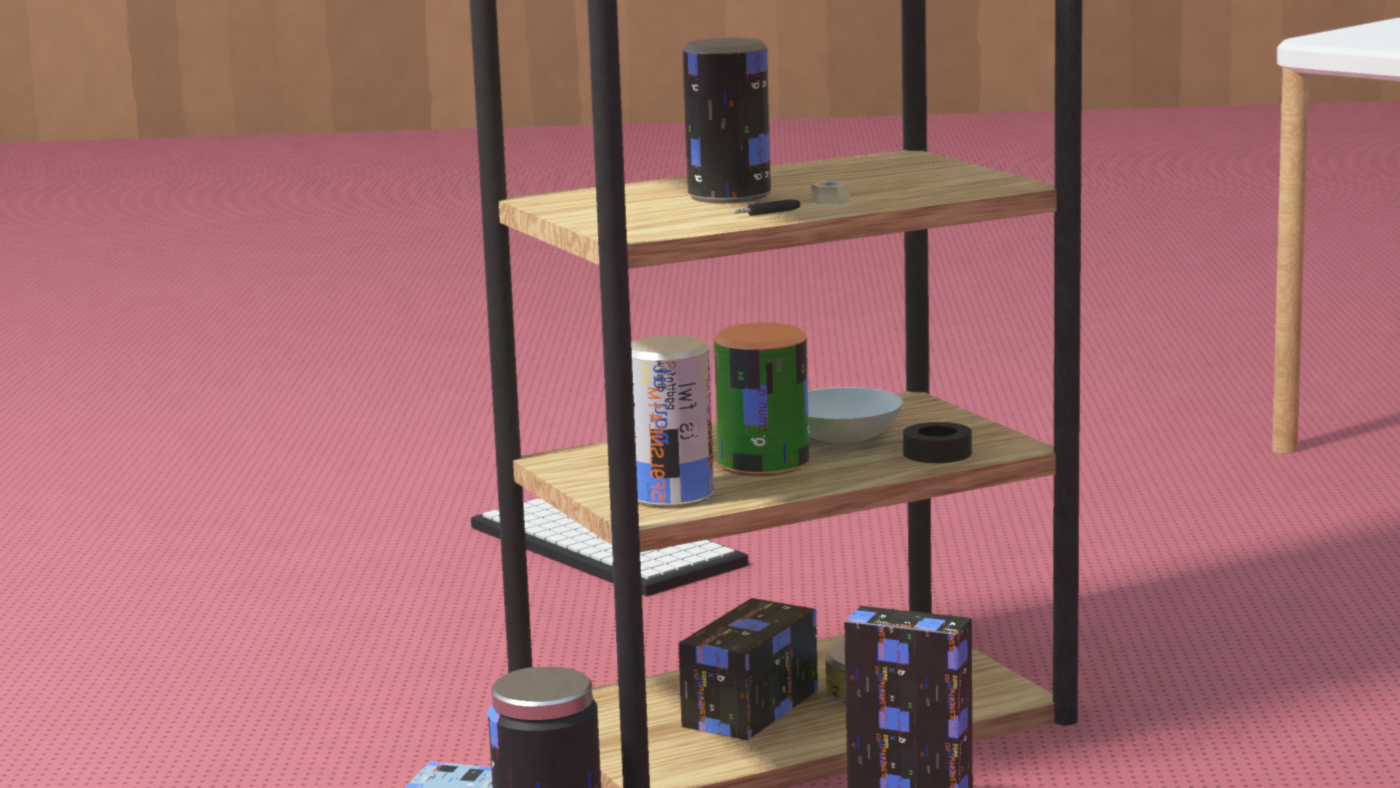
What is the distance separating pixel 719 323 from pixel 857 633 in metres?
1.669

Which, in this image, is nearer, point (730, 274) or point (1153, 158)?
point (730, 274)

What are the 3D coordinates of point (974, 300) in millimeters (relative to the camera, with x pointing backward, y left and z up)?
(-3569, -396, 135)

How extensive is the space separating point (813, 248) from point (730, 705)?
2029mm

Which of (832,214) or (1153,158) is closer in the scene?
(832,214)

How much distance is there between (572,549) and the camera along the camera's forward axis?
249.2 cm

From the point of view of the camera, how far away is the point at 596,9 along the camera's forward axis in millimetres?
1728

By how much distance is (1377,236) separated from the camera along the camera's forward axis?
12.813 ft

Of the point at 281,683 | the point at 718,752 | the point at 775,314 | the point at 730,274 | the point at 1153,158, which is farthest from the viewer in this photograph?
the point at 1153,158

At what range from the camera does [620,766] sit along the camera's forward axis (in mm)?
1959

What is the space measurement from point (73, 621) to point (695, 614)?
0.600 meters

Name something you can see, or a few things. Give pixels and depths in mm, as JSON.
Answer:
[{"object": "plug", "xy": [769, 207], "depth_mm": 1880}, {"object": "jar", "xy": [544, 730], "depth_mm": 1785}]

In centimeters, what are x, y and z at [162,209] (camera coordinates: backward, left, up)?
(-449.5, 97.7, 33.5)

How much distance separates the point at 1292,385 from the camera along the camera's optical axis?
2.761 metres

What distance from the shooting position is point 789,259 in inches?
153.06

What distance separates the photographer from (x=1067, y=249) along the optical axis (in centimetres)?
194.8

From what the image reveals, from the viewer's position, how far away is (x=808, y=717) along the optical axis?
6.702 feet

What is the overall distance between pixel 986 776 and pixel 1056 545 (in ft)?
0.653
